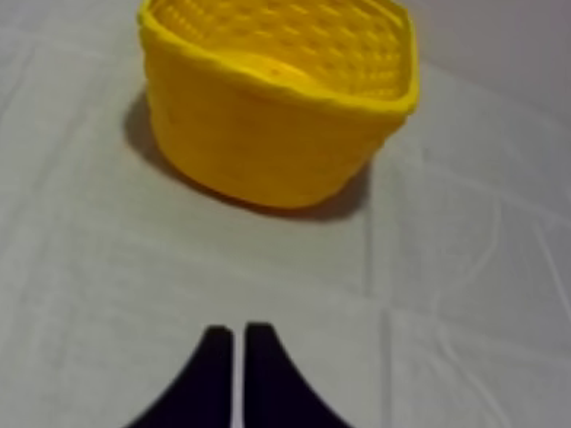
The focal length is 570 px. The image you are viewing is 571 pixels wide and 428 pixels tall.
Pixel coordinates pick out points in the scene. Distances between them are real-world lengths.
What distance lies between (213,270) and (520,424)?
0.218m

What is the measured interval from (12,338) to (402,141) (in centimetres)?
35.8

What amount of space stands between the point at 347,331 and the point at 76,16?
0.367 metres

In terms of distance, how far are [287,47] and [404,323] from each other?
0.273 m

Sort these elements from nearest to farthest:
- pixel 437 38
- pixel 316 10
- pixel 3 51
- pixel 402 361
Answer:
pixel 402 361, pixel 3 51, pixel 316 10, pixel 437 38

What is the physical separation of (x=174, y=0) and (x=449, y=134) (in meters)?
0.289

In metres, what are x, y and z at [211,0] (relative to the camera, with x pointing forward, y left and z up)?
(0.445, 0.060, 0.178)

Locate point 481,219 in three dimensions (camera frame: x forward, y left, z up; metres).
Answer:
(0.453, -0.163, -0.003)

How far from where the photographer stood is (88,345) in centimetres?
26.9

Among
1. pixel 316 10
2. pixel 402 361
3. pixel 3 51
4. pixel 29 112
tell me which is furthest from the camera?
pixel 316 10

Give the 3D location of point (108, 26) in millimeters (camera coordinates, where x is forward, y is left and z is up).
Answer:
(475, 158, 171)

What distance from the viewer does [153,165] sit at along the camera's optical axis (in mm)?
372

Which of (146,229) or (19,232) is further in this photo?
(146,229)

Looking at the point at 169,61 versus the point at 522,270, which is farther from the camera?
the point at 522,270

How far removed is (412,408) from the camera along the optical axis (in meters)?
0.305

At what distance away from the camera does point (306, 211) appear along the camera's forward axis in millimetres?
389

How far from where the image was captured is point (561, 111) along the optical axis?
0.644 metres

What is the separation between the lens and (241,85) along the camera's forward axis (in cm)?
29.8

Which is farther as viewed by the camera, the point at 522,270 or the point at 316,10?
the point at 316,10

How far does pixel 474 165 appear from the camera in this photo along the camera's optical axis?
50.6cm

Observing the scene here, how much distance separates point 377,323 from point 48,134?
251 millimetres

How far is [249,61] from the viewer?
49.2 centimetres

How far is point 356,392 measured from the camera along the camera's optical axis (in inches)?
11.88
